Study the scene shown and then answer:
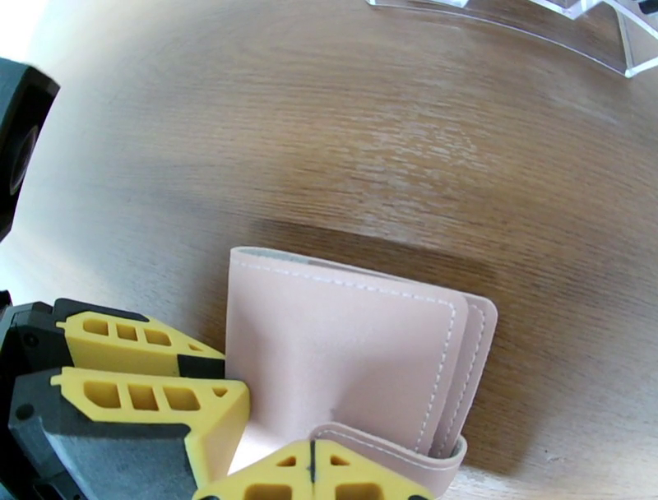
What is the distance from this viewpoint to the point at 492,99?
80 millimetres

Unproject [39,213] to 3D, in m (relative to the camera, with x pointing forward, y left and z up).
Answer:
(0.197, 0.226, 0.046)

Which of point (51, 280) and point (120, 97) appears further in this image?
point (51, 280)

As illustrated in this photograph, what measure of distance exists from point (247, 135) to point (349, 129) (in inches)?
1.48

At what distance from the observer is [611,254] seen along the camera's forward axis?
0.233 feet

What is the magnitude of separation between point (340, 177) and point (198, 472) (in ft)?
0.31

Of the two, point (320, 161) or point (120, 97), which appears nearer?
point (320, 161)

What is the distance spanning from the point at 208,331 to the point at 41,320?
6.8 centimetres

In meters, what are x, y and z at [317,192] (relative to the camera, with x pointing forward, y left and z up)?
(0.105, 0.002, 0.024)

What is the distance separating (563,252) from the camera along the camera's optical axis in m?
0.08

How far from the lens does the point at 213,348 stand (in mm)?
131

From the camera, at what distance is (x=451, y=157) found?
0.09 metres

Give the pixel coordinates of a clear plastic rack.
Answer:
[586,33]

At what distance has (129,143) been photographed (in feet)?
0.45

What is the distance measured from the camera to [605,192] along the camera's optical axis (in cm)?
7.0

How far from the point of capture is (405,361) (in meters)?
0.09

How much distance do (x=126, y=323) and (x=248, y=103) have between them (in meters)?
0.09

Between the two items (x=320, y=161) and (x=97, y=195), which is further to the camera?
(x=97, y=195)
